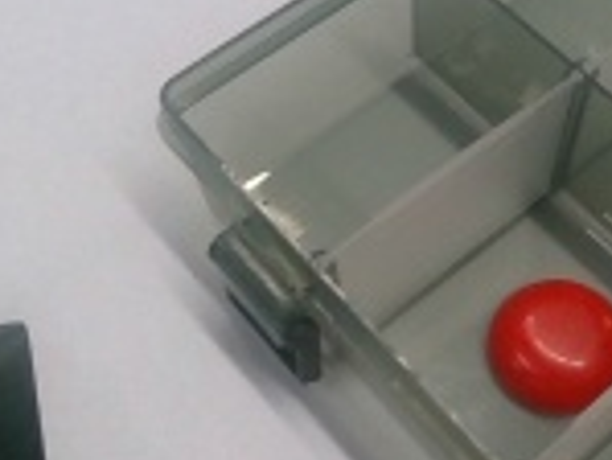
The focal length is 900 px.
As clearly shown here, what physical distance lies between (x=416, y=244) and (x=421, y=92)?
2.30 inches

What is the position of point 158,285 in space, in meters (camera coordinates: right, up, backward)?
(-0.032, -0.013, -0.200)

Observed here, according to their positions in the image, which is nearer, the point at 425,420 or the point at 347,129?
the point at 425,420

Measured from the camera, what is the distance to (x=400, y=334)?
0.186 metres

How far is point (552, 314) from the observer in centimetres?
17.5

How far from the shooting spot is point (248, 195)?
0.520ft

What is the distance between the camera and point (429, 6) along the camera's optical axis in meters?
0.198

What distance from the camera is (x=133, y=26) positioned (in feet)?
0.776

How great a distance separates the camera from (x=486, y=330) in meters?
0.182

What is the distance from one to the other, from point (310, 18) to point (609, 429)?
0.099 meters

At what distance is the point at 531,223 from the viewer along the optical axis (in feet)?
0.639

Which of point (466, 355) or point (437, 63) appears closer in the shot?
point (466, 355)

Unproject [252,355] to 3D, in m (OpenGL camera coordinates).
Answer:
(-0.011, -0.027, -0.189)

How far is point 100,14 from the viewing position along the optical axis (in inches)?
9.44

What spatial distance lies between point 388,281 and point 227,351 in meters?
0.040

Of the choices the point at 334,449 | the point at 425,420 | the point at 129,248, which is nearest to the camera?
the point at 425,420

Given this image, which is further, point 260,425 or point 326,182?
point 326,182

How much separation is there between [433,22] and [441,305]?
63 millimetres

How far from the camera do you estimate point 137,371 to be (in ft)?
0.623

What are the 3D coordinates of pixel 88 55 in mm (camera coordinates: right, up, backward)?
(-53, 43, -234)

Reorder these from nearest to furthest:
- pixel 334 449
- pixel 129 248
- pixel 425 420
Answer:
1. pixel 425 420
2. pixel 334 449
3. pixel 129 248

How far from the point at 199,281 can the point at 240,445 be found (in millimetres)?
39

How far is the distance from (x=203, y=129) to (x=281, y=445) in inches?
2.56
